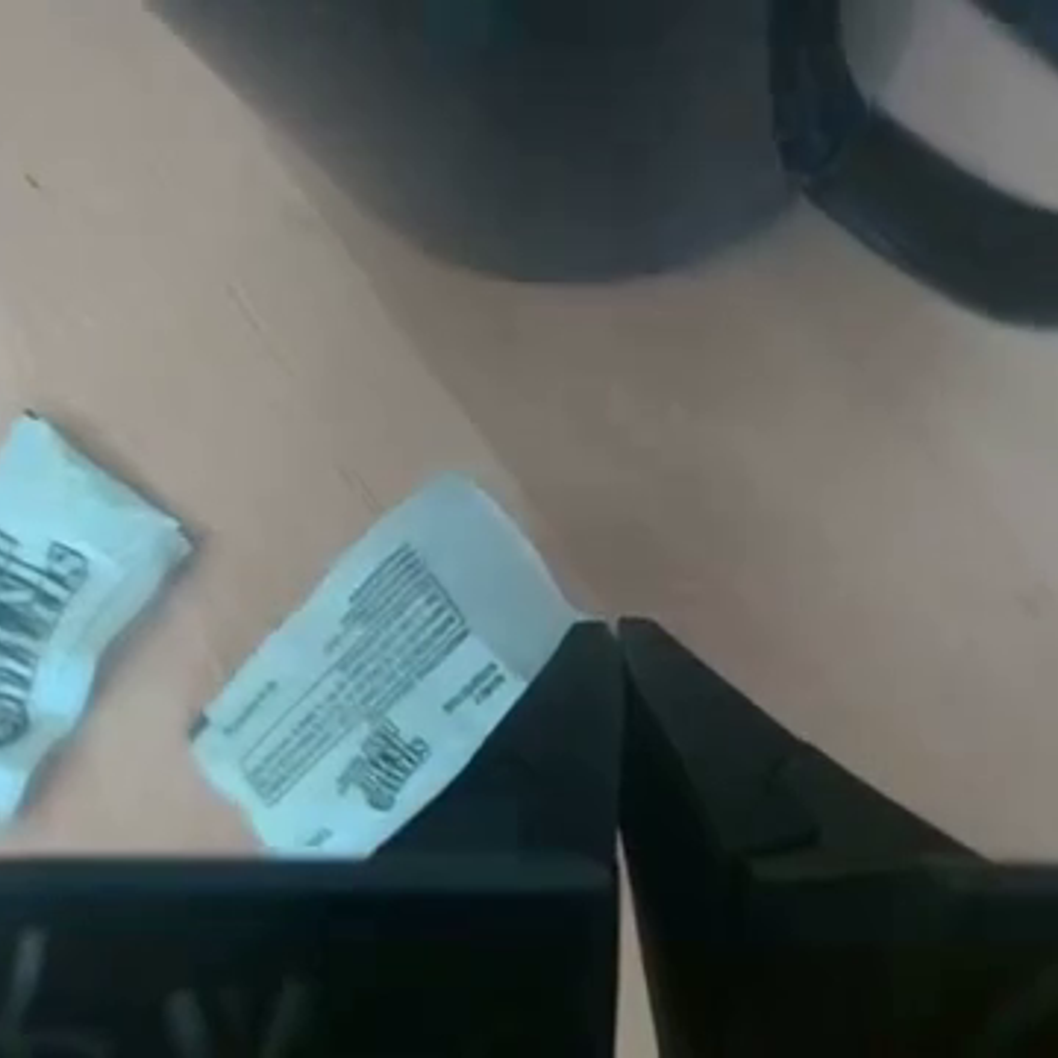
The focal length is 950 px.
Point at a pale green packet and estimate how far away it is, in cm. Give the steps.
Location: (386, 683)
Edge pixels: (245, 819), (526, 538)
Apparent size = √((526 − 245)² + (819 − 538)²) = 397 px
Real size ≈ 5.8 cm
Depth = focal length × real size ÷ apparent size = 950 × 5.8 ÷ 397 = 13.9 cm
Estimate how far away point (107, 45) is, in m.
0.149
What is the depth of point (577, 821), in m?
0.063
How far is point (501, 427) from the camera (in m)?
0.133
